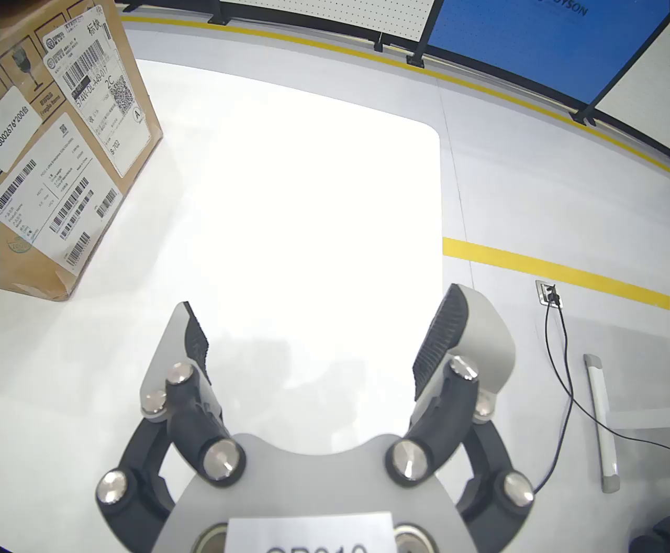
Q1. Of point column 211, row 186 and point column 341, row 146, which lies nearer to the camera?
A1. point column 211, row 186

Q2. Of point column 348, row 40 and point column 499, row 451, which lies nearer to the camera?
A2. point column 499, row 451

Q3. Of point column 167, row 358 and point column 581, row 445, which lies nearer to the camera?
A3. point column 167, row 358

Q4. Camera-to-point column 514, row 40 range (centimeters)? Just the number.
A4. 153.8

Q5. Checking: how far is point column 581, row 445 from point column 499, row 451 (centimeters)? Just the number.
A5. 114.6

